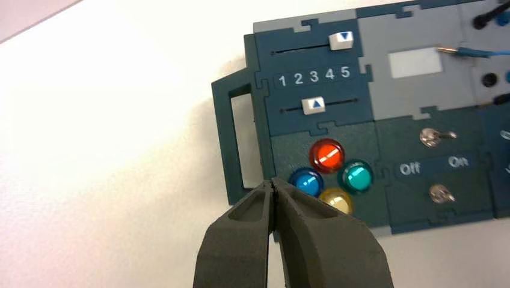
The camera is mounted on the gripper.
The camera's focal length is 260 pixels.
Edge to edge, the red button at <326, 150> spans 3.1cm.
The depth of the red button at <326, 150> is 23.5cm.
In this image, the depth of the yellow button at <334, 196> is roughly 23.5cm.
